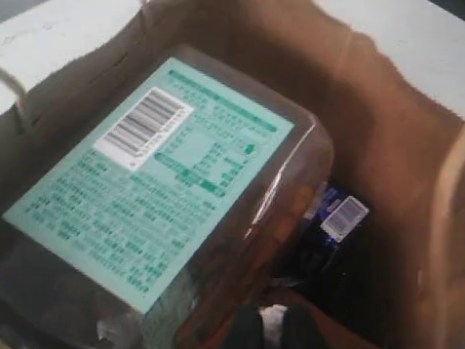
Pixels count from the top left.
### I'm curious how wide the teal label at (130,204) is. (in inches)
1.9 in

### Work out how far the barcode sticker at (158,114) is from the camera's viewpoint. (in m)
0.156 m

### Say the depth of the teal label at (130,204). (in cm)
14.0 cm

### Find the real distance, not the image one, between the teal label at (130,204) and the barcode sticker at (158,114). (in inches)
1.3 in

